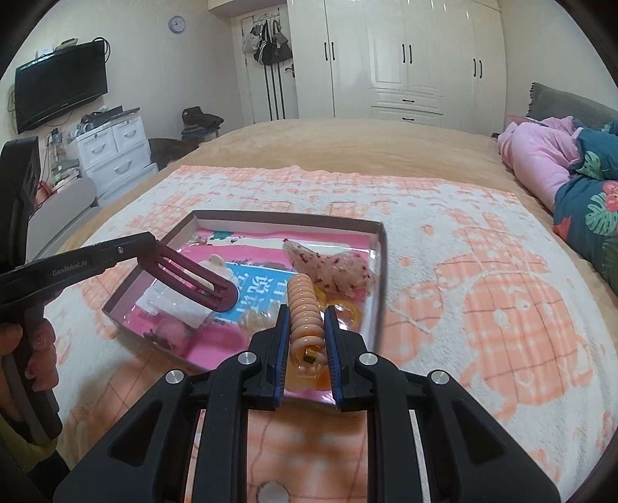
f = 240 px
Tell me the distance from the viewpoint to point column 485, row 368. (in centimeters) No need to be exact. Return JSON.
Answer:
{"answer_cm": 16}
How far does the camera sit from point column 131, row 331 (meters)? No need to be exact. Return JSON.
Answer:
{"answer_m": 0.18}
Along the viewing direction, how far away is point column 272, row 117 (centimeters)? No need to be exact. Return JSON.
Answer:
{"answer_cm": 287}
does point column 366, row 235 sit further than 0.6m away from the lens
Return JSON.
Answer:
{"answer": false}
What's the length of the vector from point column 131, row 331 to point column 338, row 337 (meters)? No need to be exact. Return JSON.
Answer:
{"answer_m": 0.22}
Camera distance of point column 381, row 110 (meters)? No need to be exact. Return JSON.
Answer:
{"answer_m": 2.07}
